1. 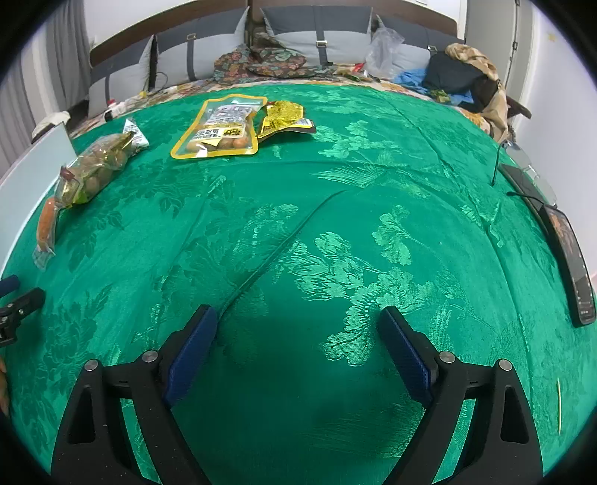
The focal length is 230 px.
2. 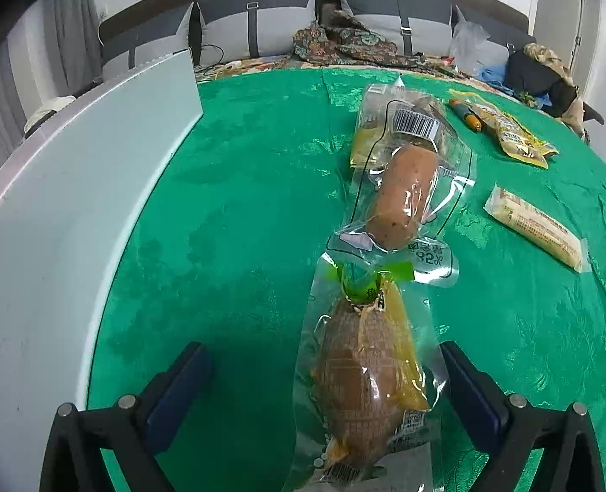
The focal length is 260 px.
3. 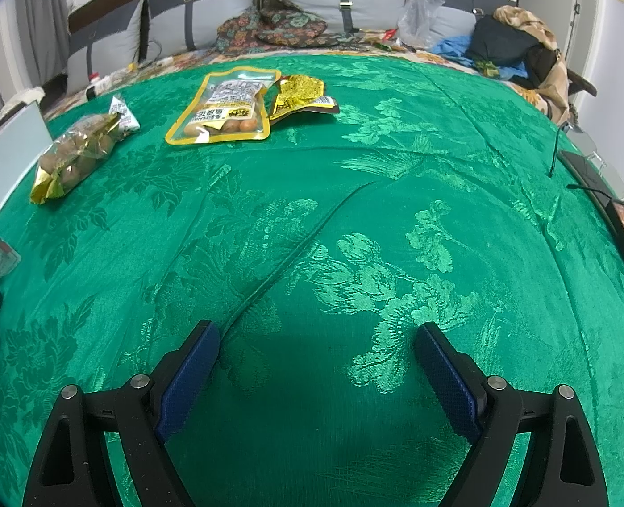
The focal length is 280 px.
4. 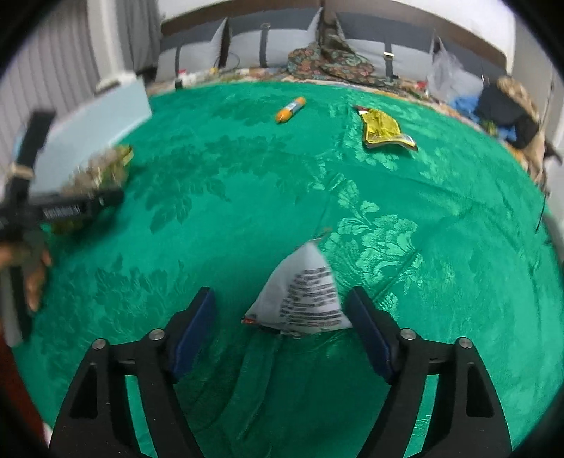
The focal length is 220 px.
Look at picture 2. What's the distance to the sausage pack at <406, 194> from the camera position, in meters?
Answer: 0.129
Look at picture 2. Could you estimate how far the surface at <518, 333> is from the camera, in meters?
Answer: 0.102
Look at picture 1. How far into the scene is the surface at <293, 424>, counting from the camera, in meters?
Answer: 0.085
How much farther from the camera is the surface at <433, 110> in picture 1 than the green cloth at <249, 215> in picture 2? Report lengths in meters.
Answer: 0.192
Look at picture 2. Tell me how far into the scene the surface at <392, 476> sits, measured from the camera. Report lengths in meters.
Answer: 0.058
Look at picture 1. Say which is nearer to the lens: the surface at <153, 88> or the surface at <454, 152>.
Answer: surface at <454, 152>
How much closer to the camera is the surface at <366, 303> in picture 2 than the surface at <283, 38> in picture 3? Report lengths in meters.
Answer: 0.645
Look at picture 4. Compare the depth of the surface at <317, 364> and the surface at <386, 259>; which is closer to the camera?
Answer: surface at <317, 364>
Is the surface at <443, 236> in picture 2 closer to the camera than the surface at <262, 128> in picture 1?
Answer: Yes.
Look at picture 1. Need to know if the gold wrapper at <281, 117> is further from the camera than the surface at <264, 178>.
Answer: Yes.
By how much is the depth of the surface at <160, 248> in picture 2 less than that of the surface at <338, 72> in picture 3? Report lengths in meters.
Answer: 0.184
